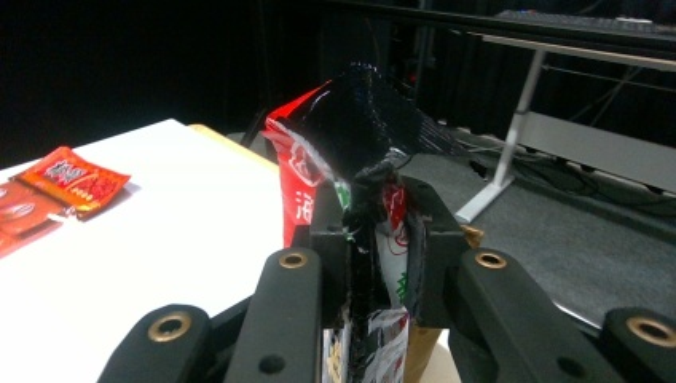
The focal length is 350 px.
Where along the depth axis is the point at 255,63, counting from the camera (metres)? Answer in JSON.
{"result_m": 1.61}
What's the depth of the point at 495,225 in this frame (metres)? Answer in JSON.
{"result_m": 1.47}
Please report the distance between the lens and the point at 166,364. I need it in metres. Answer in JSON.
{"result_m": 0.05}
Let me know the depth of the point at 101,158. I need it in metres. Answer in JSON.
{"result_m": 0.58}
Looking at this photo, would you say the point at 58,219 is nearer to the camera than the point at 518,150? Answer in JSON.
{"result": true}
How far from the camera would you say the point at 176,53 is (metres)? Answer in JSON.
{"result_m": 1.31}
Find the real distance, not the image one, between the point at 101,158 and the point at 58,219. I need it in metres. Answer in JSON.
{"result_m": 0.17}
What's the length of the vector from the point at 166,364 to the point at 518,150 (metres)? Answer in JSON.
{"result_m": 2.15}
